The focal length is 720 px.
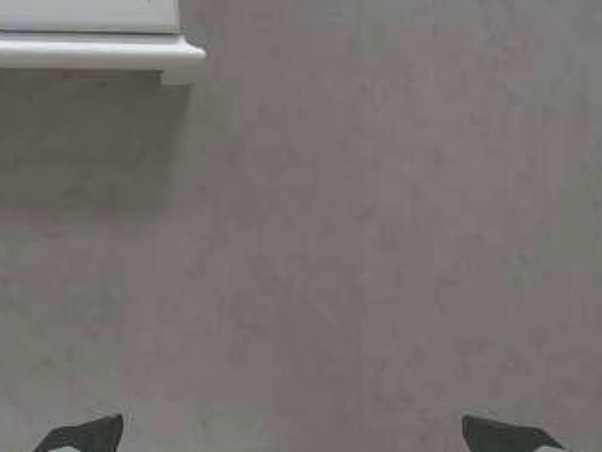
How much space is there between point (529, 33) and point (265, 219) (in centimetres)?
31.4

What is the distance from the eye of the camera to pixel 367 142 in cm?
68.6

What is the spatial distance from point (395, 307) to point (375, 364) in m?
0.06

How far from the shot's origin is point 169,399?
26.08 inches

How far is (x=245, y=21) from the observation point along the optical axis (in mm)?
653

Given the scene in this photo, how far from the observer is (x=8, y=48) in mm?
508

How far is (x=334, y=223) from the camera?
685mm

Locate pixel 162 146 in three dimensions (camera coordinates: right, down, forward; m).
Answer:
(-0.126, -0.072, 0.645)

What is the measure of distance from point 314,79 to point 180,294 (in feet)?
0.77

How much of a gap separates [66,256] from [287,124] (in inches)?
9.23

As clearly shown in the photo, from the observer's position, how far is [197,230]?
0.66 m

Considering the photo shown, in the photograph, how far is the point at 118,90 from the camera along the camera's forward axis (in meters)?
0.63

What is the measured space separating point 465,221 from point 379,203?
0.296 ft

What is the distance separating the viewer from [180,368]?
662 mm

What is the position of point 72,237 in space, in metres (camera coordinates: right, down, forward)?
(-0.206, 0.011, 0.633)

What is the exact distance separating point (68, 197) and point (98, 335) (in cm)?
12.8

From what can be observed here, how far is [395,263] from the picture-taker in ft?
2.30

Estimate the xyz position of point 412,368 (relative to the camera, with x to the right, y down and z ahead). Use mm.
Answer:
(109, 142, 713)
